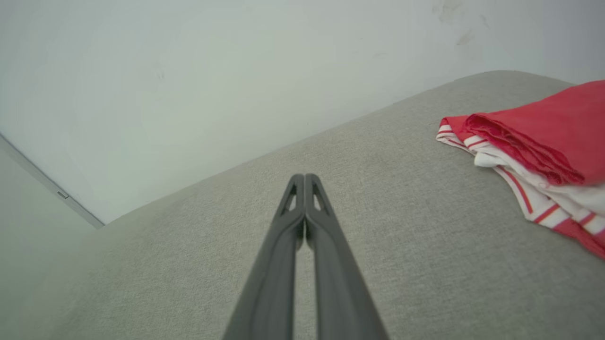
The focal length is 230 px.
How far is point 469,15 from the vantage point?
51.5 centimetres

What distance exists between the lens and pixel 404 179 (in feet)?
0.85

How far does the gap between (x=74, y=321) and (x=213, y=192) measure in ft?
0.90

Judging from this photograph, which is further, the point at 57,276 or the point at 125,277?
the point at 57,276

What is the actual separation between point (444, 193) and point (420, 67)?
1.576 ft

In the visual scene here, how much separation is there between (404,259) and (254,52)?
1.880 feet

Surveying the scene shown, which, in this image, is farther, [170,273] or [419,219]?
[170,273]

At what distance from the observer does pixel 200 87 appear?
2.083ft

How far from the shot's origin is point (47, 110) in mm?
694

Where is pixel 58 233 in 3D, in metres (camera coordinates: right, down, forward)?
(-0.903, 0.250, 0.811)

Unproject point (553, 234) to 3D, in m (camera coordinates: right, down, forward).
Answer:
(0.187, 0.051, 0.160)

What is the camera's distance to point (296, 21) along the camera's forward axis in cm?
54.1

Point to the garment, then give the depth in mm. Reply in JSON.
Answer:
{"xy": [534, 142], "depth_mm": 188}

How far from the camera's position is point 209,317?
0.22 metres

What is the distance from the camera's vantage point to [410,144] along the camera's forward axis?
30.9 centimetres

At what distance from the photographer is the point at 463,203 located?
8.24 inches

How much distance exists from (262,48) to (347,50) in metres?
0.21
